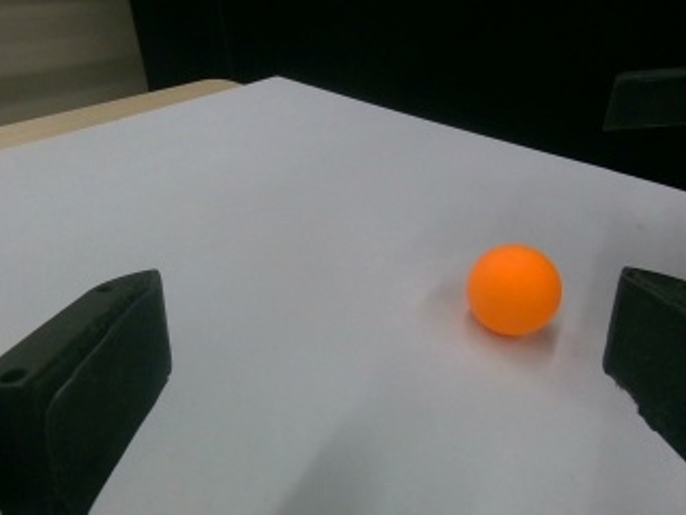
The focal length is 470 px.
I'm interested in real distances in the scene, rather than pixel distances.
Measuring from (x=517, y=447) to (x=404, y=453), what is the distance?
0.139 feet

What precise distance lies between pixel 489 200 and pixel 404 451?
205 millimetres

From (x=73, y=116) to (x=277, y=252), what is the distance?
1.017 feet

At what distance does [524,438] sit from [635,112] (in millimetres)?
147

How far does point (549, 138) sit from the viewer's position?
736mm

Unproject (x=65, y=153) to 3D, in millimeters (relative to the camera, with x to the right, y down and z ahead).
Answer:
(-197, -74, 326)

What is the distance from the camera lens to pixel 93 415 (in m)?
0.063

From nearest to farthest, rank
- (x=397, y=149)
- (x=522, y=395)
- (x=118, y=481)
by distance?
(x=118, y=481), (x=522, y=395), (x=397, y=149)

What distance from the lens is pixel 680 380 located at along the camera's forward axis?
0.068m

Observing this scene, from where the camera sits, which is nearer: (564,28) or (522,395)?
(522,395)

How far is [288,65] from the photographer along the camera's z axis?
42.66 inches

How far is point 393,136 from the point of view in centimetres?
39.9

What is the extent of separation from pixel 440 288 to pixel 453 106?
66.4 cm

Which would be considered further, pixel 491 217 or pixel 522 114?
pixel 522 114

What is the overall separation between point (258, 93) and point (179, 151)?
150 mm

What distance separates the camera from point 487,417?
0.178m

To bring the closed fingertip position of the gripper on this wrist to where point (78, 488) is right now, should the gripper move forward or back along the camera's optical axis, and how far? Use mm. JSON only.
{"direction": "back", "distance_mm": 54}

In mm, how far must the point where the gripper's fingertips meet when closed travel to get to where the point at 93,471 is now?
70

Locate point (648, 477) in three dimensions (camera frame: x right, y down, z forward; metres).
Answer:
(0.108, 0.077, 0.163)

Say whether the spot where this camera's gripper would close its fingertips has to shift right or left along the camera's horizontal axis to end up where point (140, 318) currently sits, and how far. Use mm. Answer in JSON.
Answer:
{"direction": "left", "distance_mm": 42}

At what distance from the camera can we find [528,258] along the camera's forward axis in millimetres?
197

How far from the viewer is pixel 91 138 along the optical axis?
1.143ft

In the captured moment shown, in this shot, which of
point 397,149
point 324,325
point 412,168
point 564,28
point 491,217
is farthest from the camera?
point 564,28

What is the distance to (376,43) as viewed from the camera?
88.7 cm

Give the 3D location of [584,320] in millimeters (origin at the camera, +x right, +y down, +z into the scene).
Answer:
(118, 31, 227)

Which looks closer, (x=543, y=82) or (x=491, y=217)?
(x=491, y=217)

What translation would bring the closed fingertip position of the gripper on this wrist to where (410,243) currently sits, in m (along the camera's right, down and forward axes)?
(0.030, -0.016, 0.156)
